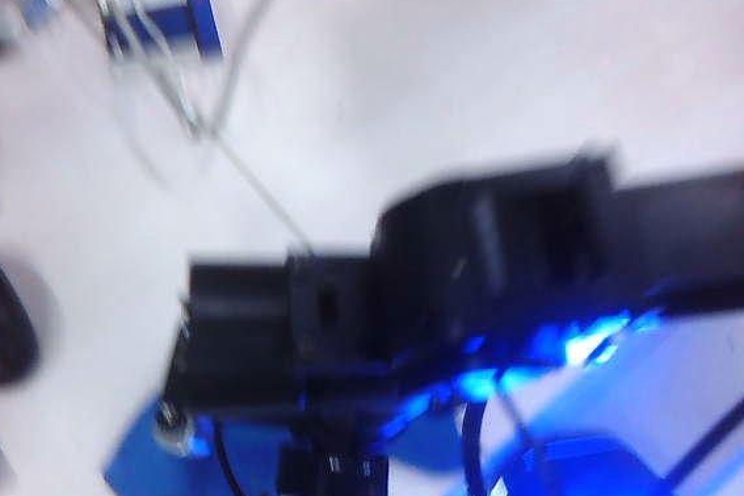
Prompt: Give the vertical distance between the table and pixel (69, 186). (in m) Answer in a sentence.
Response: Relative to the table, the height of pixel (69, 186) is 0.000 metres.

